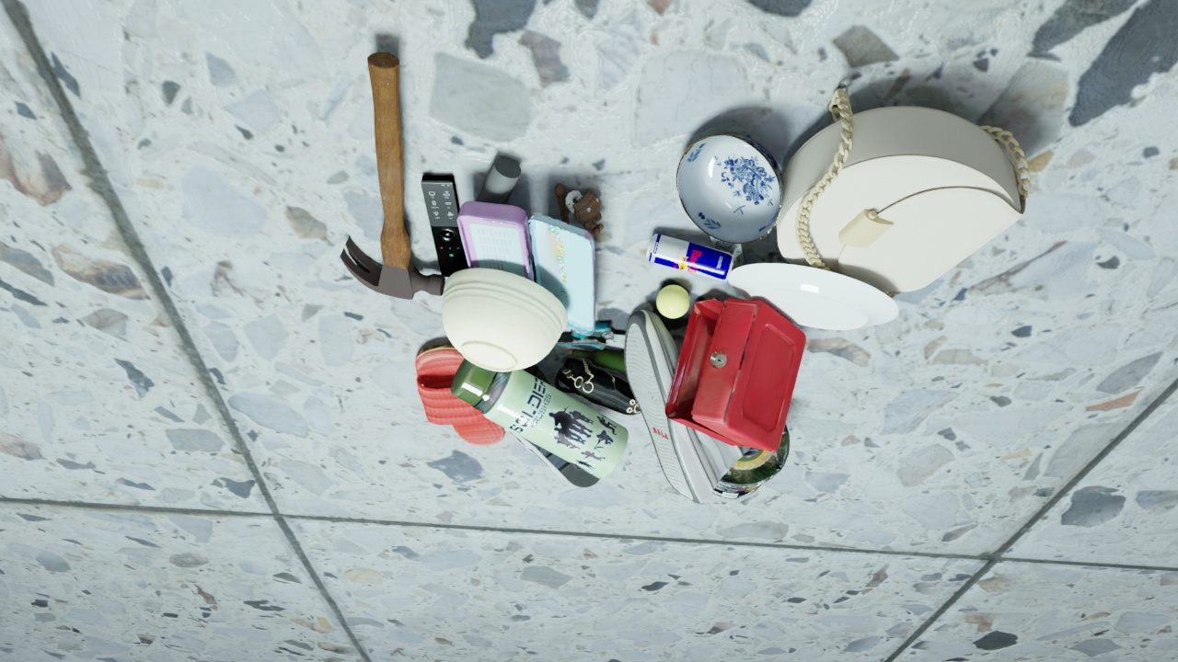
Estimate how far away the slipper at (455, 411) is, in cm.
119.4
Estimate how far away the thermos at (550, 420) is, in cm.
107.6
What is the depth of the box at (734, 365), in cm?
99.7
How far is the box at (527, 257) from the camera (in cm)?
94.9
